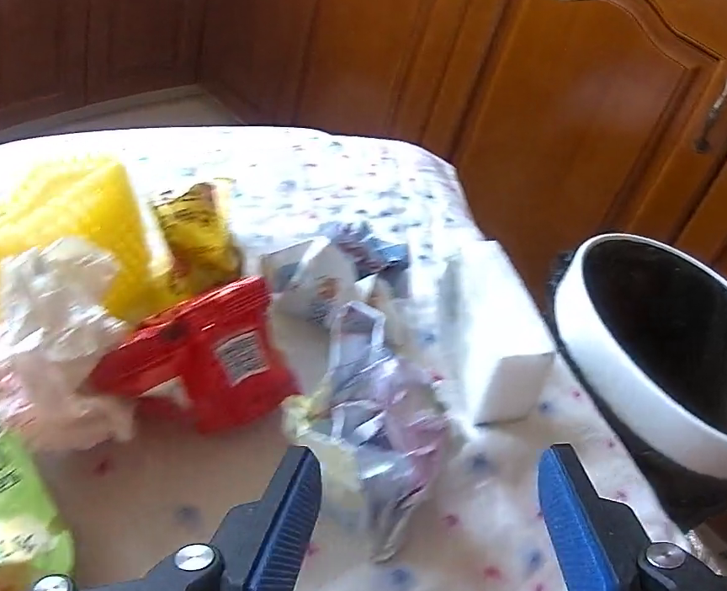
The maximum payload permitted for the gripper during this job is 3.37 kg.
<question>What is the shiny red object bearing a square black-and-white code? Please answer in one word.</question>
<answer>Packet</answer>
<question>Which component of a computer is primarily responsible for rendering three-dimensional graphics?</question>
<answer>The graphics processing unit</answer>
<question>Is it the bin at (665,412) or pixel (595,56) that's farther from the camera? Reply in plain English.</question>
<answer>Looks like pixel (595,56).</answer>
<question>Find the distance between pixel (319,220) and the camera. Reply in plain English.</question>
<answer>It's about 13.5 inches away.</answer>
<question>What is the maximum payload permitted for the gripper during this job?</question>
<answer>The maximum permitted payload is 3.37 kg.</answer>
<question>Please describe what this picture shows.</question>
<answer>A two-fingered gripper is positioned over a table with a spotted covering, on which lie crumpled wrappers, a white block and a yellow object, with a round dark-lined container to the right and wooden cabinets behind.</answer>
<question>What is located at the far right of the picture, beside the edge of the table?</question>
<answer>A round, white-rimmed container</answer>
